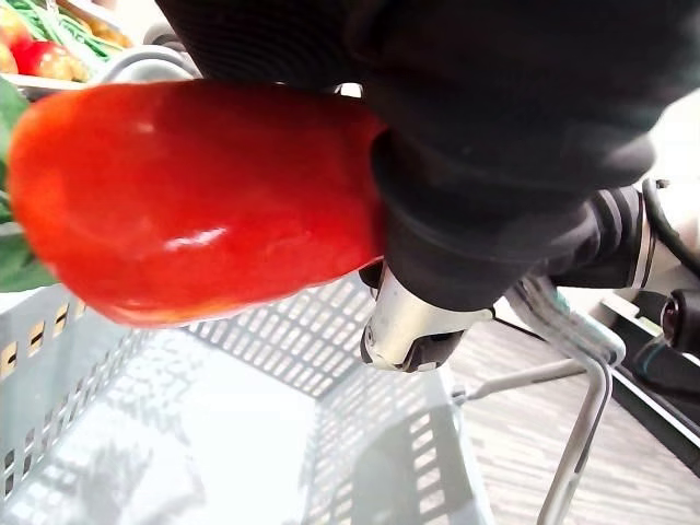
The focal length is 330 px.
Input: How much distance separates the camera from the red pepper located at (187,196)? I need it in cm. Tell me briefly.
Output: Approximately 7.2 cm.
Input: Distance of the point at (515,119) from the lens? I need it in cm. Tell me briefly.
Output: The point at (515,119) sits about 5.3 cm away.
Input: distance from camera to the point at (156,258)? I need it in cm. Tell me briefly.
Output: 7.2 cm or so.
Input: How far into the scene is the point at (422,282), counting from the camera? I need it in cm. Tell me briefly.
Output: The point at (422,282) sits about 8.3 cm away.
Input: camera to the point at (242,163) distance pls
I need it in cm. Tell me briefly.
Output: I'd say 7.5 cm.
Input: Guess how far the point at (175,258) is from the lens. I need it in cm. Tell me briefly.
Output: Roughly 7.3 cm.
